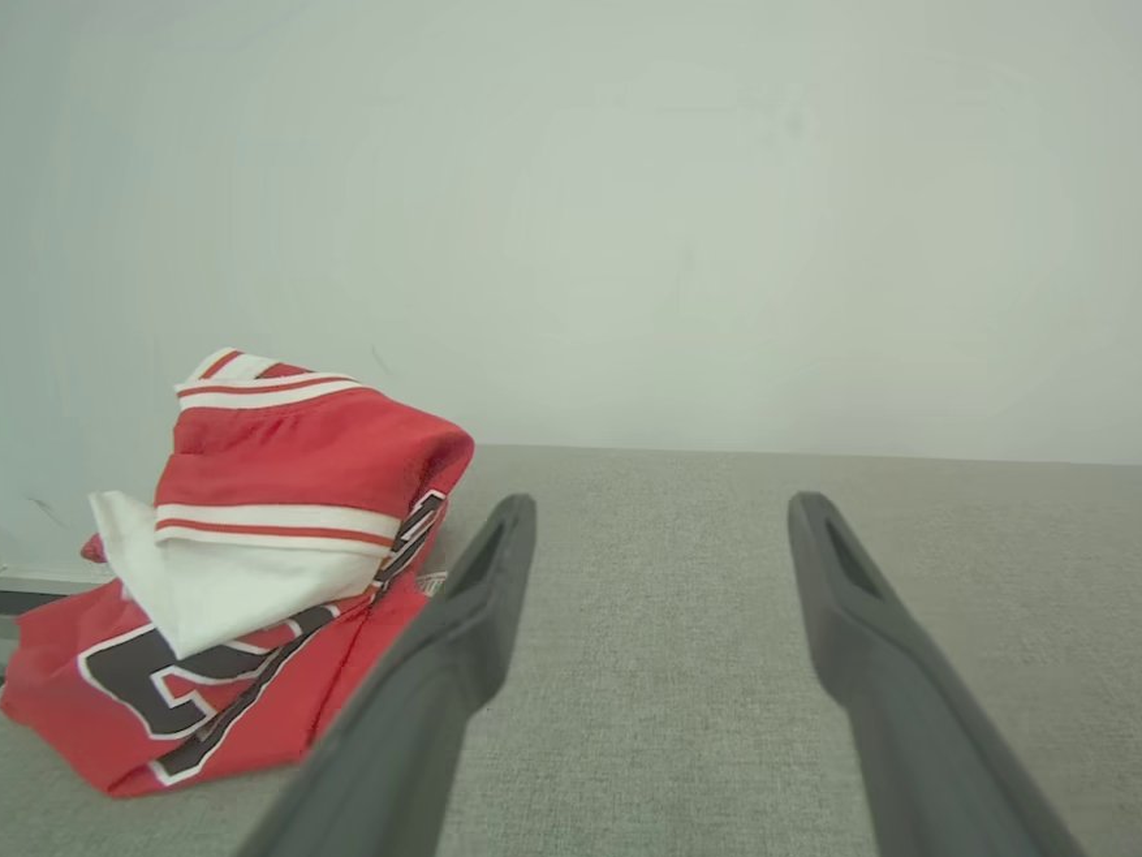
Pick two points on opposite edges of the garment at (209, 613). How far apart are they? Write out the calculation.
True size ≈ 18.7 cm
Edges: (84, 776), (379, 394)
Apparent size = √((379 - 84)² + (776 - 394)²) = 483 px
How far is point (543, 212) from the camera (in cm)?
58.4
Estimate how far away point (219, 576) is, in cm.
22.7
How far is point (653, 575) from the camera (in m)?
0.331
